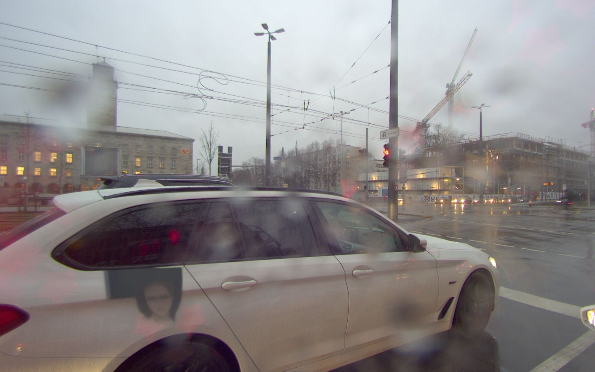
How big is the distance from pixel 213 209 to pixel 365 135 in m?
14.3

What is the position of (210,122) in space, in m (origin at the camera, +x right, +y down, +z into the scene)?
(-6.48, -4.54, 22.07)

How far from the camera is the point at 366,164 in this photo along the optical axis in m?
15.5

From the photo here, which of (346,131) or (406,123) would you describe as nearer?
(406,123)

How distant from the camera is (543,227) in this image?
460 inches

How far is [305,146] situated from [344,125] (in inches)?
334

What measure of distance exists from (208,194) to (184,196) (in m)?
0.16

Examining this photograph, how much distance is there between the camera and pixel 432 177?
7603 centimetres

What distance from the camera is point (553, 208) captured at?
77.5ft

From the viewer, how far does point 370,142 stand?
15.1 m

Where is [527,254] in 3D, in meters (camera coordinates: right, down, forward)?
(5.38, 1.49, 7.19)

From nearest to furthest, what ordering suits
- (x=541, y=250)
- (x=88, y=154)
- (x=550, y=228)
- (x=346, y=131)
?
(x=541, y=250) < (x=550, y=228) < (x=346, y=131) < (x=88, y=154)

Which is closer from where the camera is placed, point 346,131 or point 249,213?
point 249,213

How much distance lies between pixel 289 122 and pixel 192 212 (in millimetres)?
21609

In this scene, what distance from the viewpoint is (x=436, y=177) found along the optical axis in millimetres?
74984

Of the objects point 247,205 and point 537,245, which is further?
point 537,245

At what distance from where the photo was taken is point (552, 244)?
8136 millimetres

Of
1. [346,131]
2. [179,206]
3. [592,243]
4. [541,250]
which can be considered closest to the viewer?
[179,206]

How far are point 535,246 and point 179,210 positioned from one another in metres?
9.06

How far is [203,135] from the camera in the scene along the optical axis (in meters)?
21.8

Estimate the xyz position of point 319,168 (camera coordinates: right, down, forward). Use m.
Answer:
(3.36, -3.36, 53.55)

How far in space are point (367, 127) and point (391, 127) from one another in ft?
3.77

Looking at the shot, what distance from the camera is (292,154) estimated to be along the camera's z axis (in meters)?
23.6
